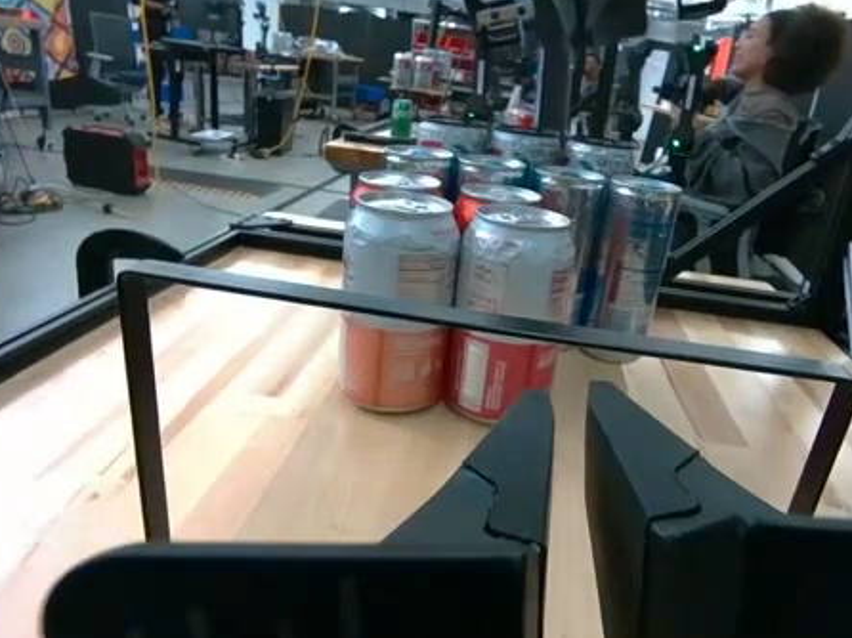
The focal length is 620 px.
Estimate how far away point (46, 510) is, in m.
0.324
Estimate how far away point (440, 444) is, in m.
0.425
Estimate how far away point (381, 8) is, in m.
5.014
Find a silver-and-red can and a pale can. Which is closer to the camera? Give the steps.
Silver-and-red can: pixel (480, 193), depth ~ 40.1 cm
Pale can: pixel (640, 199), depth ~ 44.5 cm
Comparison: 40.1 < 44.5
Answer: silver-and-red can
